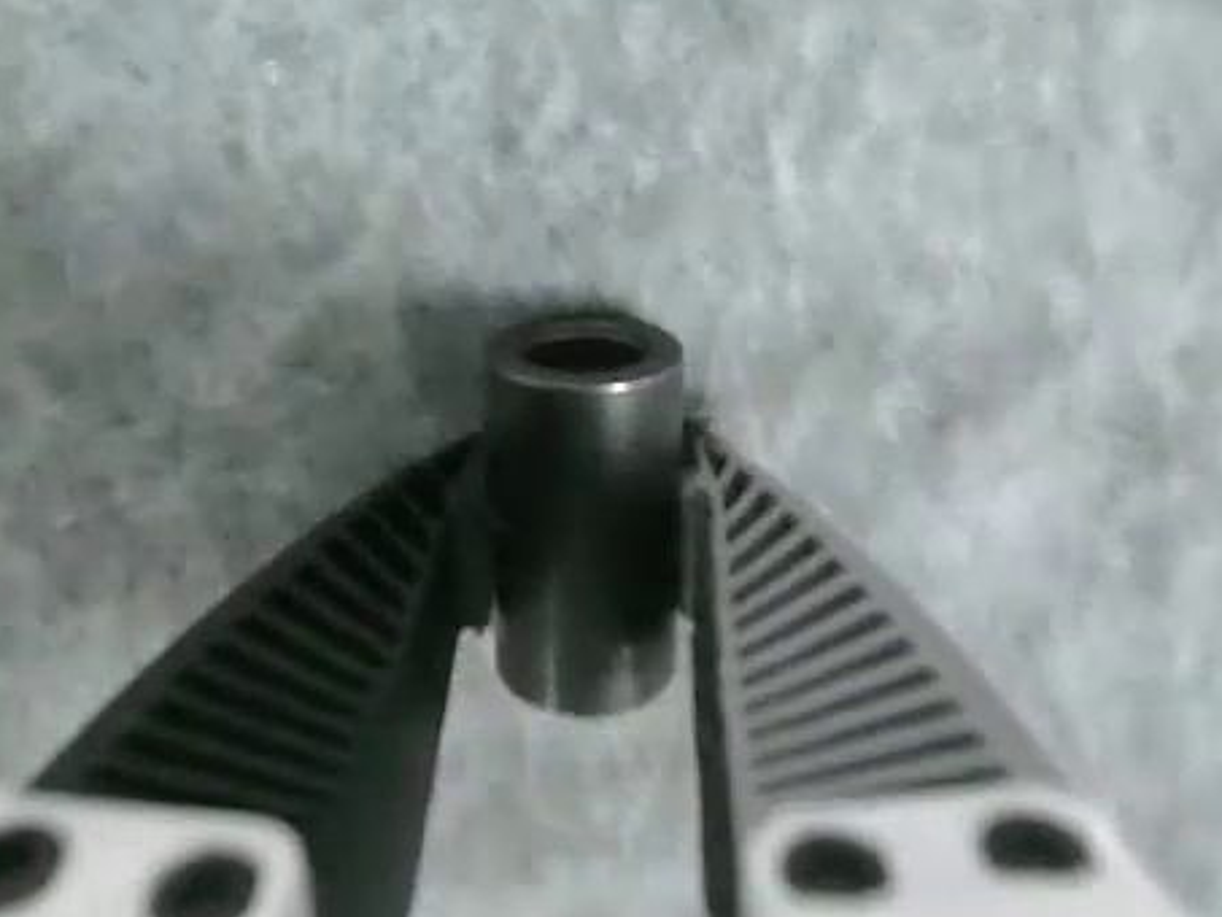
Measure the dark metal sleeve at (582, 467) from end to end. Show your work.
Real span: about 3.8 cm
Edges: (582, 306), (582, 716)
Span in the image = 716 - 306 = 410 px
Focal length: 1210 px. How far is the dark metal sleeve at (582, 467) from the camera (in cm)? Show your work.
Depth = focal length * real span / span in the image = 1210 * 3.8 / 410 = 11.2 cm
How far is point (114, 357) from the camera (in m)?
0.12
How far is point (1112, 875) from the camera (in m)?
0.07
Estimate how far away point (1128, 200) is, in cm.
10.7
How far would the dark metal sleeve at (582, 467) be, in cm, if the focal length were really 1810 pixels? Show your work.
Depth = focal length * real span / span in the image = 1810 * 3.8 / 410 = 16.8 cm
